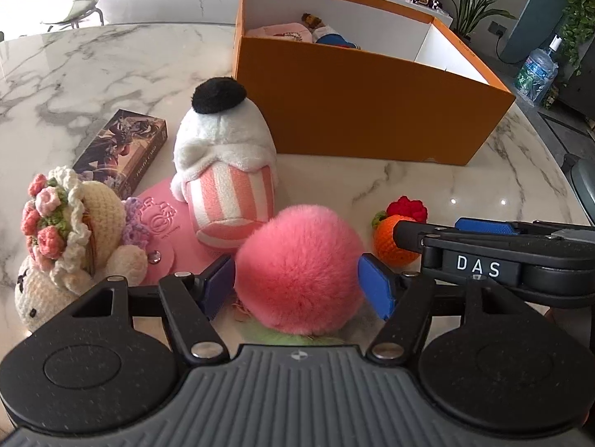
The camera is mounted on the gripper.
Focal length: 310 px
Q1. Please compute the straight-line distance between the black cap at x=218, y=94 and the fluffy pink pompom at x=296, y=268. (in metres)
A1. roughly 0.109 m

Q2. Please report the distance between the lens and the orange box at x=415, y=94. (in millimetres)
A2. roughly 256 mm

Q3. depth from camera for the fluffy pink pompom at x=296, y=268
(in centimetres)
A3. roughly 14.7 cm

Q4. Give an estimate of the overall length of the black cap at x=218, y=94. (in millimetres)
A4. roughly 33 mm

